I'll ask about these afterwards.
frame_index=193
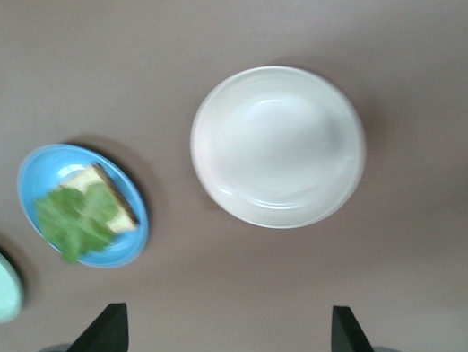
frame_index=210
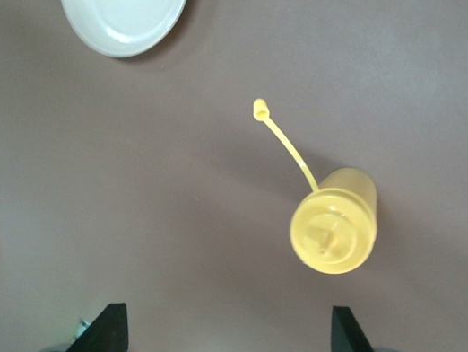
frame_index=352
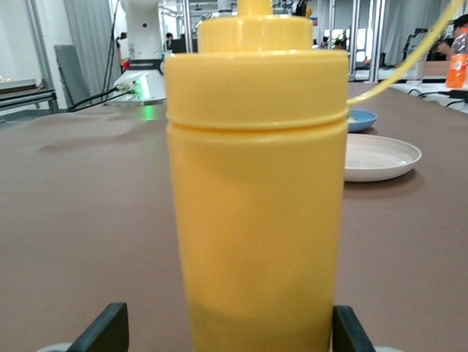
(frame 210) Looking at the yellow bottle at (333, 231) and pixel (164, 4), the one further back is pixel (164, 4).
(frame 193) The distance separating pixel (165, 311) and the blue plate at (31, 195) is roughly 28.1 cm.
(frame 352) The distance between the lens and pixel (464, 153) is 55.5 cm.
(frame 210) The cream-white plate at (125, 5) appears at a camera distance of 47.4 cm.
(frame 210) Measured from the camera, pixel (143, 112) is 49.3 cm away.
